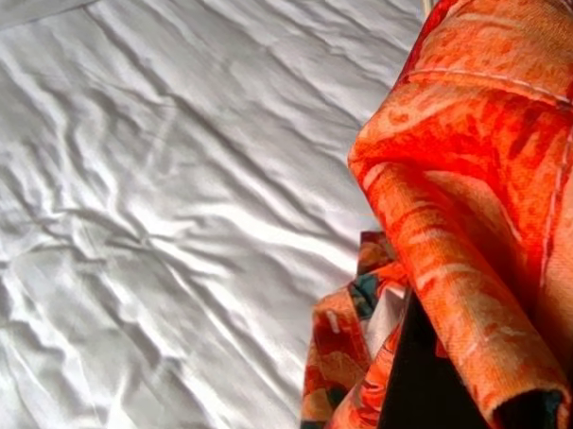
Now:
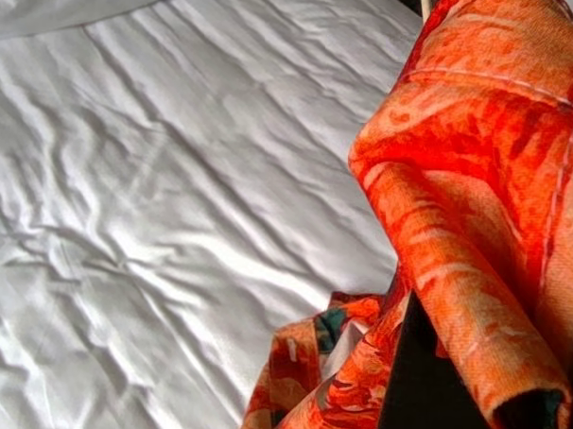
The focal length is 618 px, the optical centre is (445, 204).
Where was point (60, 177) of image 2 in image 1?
[77, 159]
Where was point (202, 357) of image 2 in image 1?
[231, 326]
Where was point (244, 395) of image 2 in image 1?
[277, 362]
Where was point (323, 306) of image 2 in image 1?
[351, 269]
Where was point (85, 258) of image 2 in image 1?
[108, 237]
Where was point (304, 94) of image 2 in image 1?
[312, 54]
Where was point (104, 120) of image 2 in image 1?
[114, 99]
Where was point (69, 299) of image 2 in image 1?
[96, 278]
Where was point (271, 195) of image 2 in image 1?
[286, 159]
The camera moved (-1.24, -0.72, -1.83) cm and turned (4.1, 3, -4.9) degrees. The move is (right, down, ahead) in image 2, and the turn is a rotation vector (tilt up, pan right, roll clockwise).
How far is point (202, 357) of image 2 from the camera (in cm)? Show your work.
Same point in image 1: (231, 326)
Lens distortion: small
Without the rotation = (231, 326) rotated by (-4.1, -3, 4.9) degrees = (178, 355)
Shift in x = 178 - 202 = -24 px
Pixels from centre = 178 - 445 = -267 px
Depth = (focal length * move right - pixels from centre * move ahead) / shift = (618 * (-1.24) - (-267) * (-1.83)) / (-24) = (-766.32 - 488.61) / (-24) = -1254.93 / (-24) = 52.3 cm
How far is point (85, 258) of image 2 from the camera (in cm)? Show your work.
Same point in image 1: (108, 237)
Lens distortion: small
Without the rotation = (108, 237) rotated by (-4.1, -3, 4.9) degrees = (59, 252)
Shift in x = 59 - 85 = -26 px
Pixels from centre = 59 - 445 = -386 px
Depth = (focal length * move right - pixels from centre * move ahead) / shift = (618 * (-1.24) - (-386) * (-1.83)) / (-26) = (-766.32 - 706.38) / (-26) = -1472.7 / (-26) = 56.6 cm
